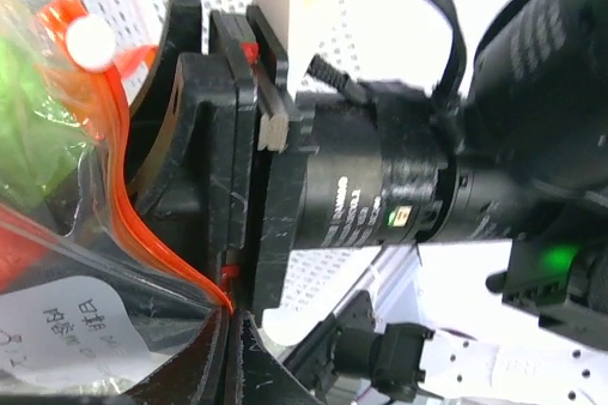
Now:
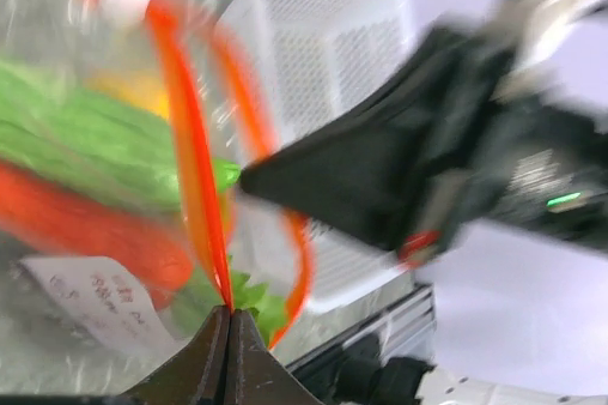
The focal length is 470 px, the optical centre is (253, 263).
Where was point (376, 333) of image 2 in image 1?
[366, 288]
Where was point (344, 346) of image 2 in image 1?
[336, 313]
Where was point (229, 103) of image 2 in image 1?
hidden
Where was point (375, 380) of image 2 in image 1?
[374, 353]
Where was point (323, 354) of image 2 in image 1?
[316, 329]
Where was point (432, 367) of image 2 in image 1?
[431, 333]
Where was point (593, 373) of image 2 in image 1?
hidden
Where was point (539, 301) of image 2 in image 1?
hidden
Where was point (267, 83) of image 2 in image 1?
hidden
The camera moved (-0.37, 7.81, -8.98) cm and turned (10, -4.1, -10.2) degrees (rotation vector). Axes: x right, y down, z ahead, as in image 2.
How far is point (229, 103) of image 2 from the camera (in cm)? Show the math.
In image 1: hidden, so can't triangulate
Depth ≈ 51.3 cm
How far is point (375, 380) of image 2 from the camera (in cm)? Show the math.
In image 1: (374, 353)
Lens distortion: small
Without the rotation = (374, 353) rotated by (-10, 4.1, 10.2) degrees = (391, 470)
Parallax in y = 470 - 380 = 90 px
Pixels from centre = 470 - 263 = 207 px
Depth = (focal length × move down - pixels from centre × move ahead) / parallax = (470 × 7.81 - 207 × (-8.98)) / 90 = (3670.7 - (-1858.86)) / 90 = 5529.56 / 90 = 61.4 cm
